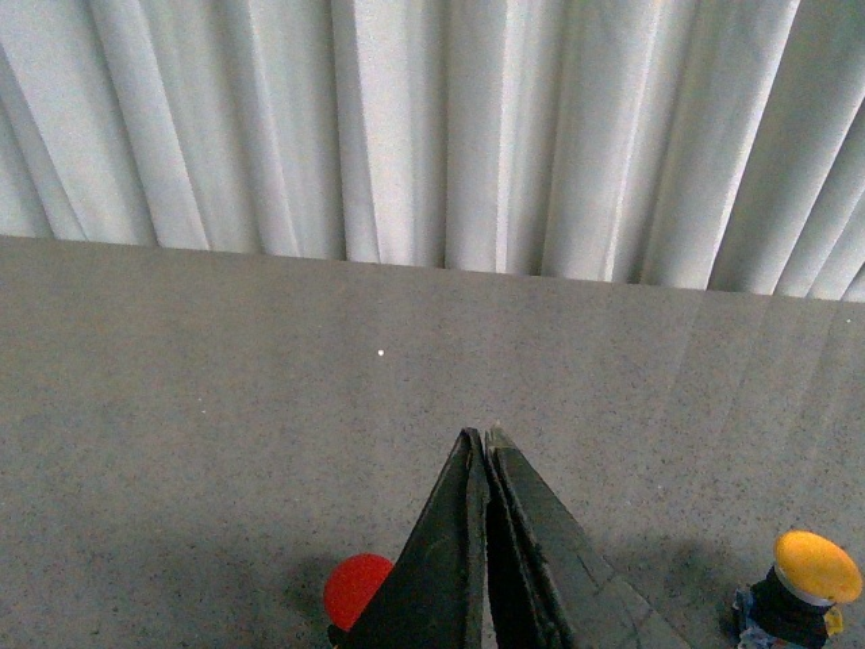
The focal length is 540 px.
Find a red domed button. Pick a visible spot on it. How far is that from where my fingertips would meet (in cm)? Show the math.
Where the fingertips would meet: pixel (479, 446), depth ~ 10.2 cm
Red domed button: pixel (356, 587), depth ~ 25.0 cm
Ahead = object depth - fingertip depth = 25.0 - 10.2 = 14.8 cm
Right of the fingertips ~ -4.4 cm
Down from the fingertips ~ 9.7 cm
Straight-line distance = sqrt(ahead**2 + right**2 + down**2) = sqrt(14.8**2 + (-4.4)**2 + 9.7**2) = 18.2 cm
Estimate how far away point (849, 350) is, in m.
0.572
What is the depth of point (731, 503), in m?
0.387
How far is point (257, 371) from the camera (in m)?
0.525
